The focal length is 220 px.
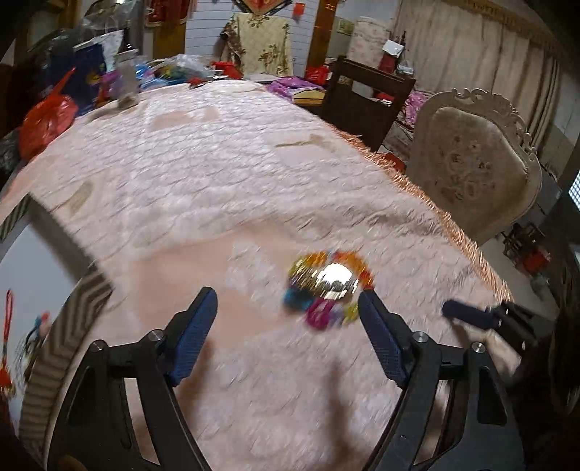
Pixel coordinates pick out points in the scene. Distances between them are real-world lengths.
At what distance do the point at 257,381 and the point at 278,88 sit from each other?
93.13 inches

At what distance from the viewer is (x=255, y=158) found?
285 mm

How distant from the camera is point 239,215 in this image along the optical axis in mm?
210

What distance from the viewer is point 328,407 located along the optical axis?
4.36 inches

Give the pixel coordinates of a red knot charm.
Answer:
(7,333)

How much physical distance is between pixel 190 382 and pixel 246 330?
0.175ft

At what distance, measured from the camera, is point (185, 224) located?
0.192 meters

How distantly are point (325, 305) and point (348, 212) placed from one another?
11.3cm

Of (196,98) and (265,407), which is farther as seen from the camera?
(196,98)

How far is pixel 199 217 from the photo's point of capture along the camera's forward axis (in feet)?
0.657

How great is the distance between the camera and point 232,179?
0.809ft

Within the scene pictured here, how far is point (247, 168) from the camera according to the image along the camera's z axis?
265mm

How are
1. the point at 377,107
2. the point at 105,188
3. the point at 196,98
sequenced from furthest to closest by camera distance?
the point at 377,107 → the point at 196,98 → the point at 105,188

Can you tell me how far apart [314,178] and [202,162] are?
145mm

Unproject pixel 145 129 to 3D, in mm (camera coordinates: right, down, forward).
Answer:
(-270, -205, 327)

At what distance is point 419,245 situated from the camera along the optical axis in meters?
0.222

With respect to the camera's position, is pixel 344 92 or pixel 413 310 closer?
pixel 413 310

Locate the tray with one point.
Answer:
(54, 326)

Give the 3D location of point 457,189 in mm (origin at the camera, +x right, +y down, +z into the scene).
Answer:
(555, -155, 557)
